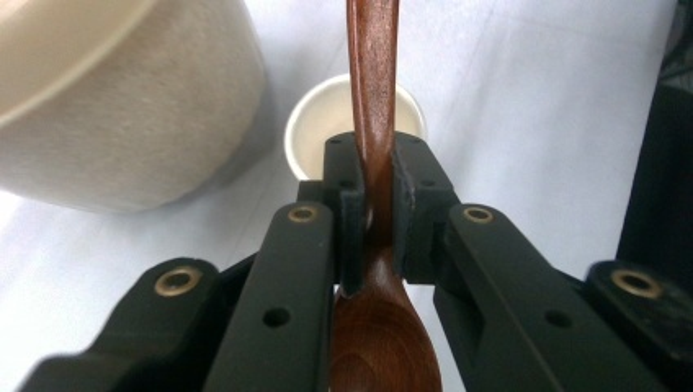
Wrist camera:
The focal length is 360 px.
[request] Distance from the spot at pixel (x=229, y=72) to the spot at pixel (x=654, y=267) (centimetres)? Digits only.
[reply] 24.4
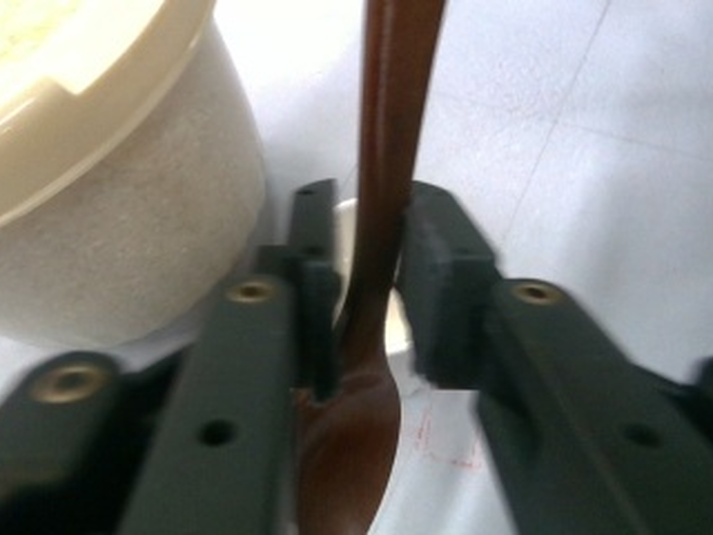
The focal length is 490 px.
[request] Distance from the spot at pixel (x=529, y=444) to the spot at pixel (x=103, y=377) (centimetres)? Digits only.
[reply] 5.9
